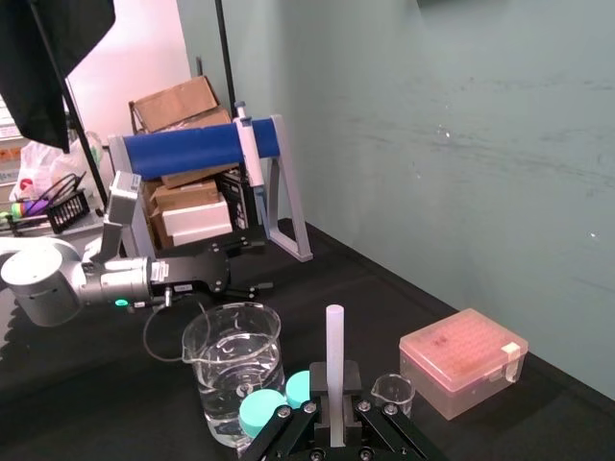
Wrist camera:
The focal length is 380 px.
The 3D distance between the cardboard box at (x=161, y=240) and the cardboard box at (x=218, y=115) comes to 0.862m.
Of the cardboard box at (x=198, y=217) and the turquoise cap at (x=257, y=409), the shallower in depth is the turquoise cap.
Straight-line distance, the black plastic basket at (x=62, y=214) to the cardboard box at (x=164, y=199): 0.594m.
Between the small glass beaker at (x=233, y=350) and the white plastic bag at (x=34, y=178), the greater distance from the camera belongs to the white plastic bag.
